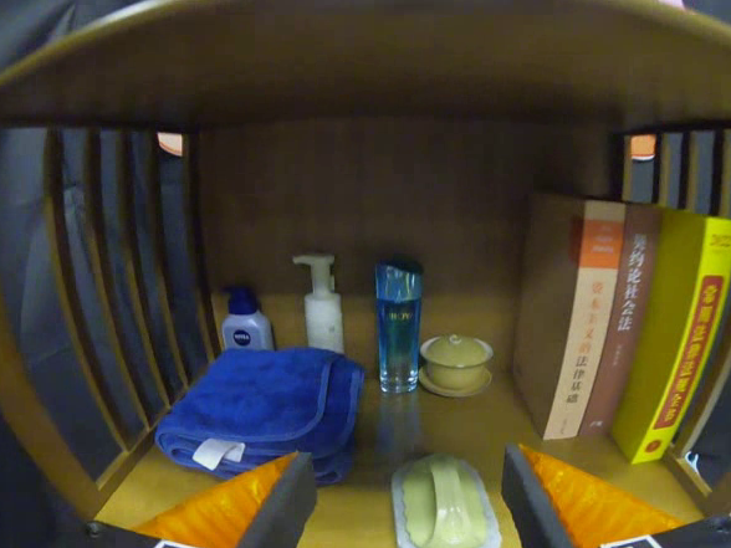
Looking through the camera, pixel (251, 97) is about 32.4 centimeters away.
Looking through the camera, pixel (593, 40) is about 14.8 centimeters away.
Looking through the camera, pixel (635, 180) is about 42.5 centimeters away.
Looking through the camera, pixel (510, 528) is about 25.3 centimeters away.
Looking through the camera, pixel (219, 281) is about 54.4 centimeters away.
